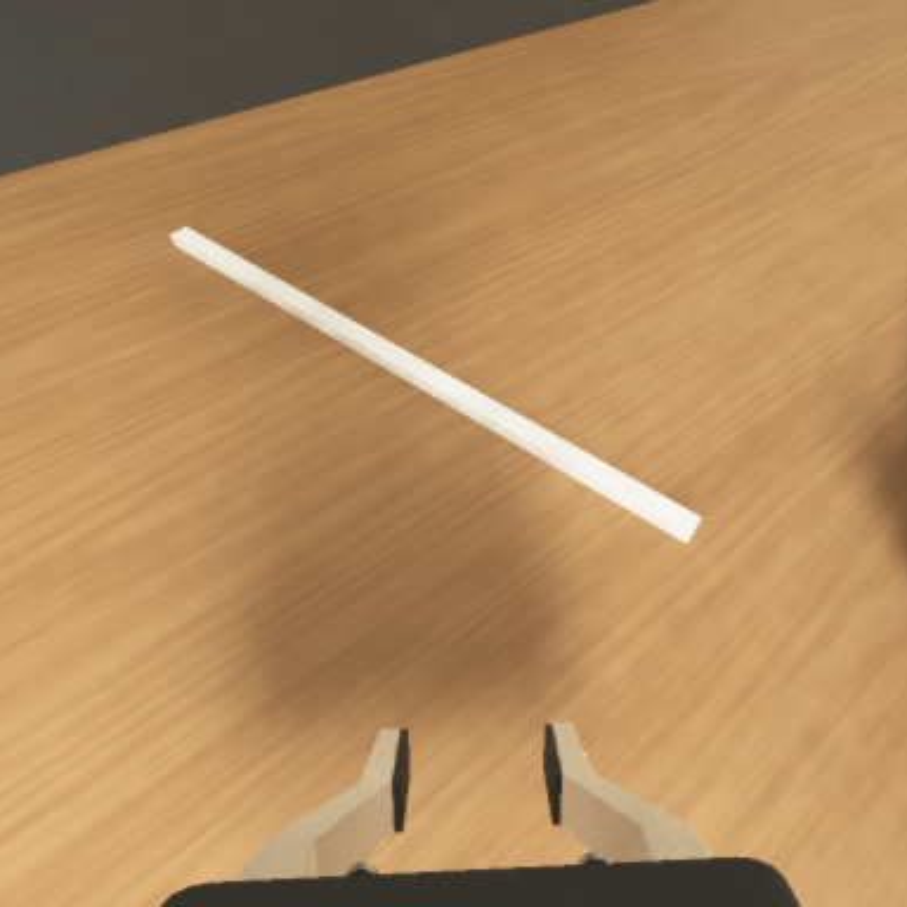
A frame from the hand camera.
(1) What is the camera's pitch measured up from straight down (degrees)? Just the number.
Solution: 38
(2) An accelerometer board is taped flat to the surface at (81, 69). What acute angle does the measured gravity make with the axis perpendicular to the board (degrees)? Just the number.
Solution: 90
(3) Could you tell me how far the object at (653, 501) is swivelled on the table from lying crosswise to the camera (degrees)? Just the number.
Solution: 38
